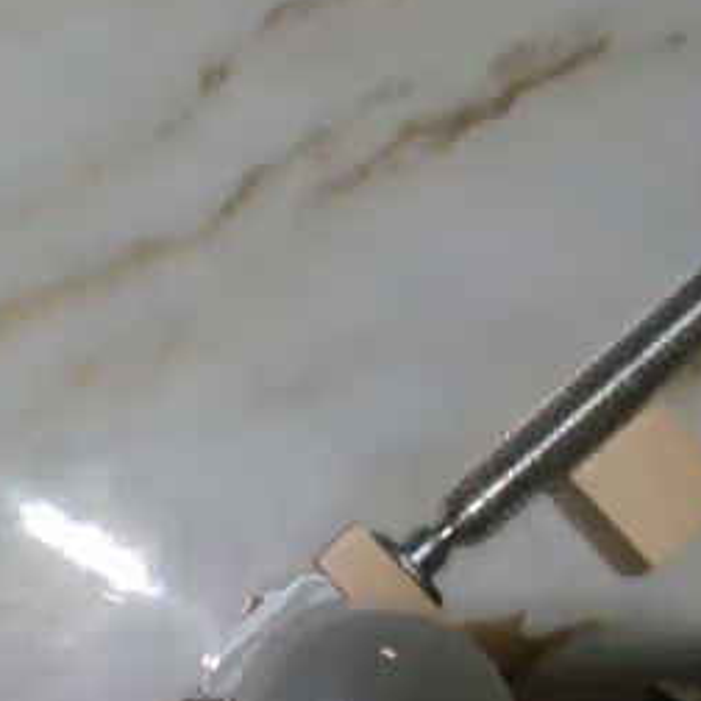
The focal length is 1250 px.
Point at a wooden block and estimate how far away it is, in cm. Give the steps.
Position in the image: (646, 493)
Edge pixels: (604, 446), (690, 542)
Size in pixels = √((690 - 604)² + (542 - 446)²) = 129 px
Actual size ≈ 3.1 cm
Distance from the camera = focal length · actual size / size in pixels = 1250 · 3.1 / 129 = 30.0 cm
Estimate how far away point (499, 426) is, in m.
0.346
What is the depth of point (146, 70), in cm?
35.9
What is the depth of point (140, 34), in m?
0.361
